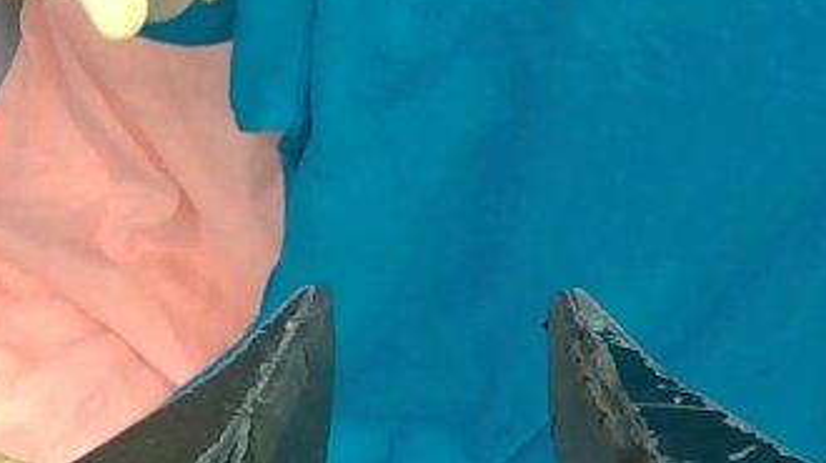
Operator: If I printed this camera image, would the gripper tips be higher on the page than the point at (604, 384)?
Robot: yes
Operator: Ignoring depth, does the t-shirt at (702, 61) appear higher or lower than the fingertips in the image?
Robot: higher
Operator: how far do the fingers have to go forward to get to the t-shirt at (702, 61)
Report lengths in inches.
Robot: 7.9
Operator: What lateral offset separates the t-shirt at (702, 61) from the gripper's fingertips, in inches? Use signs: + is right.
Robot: 3.9
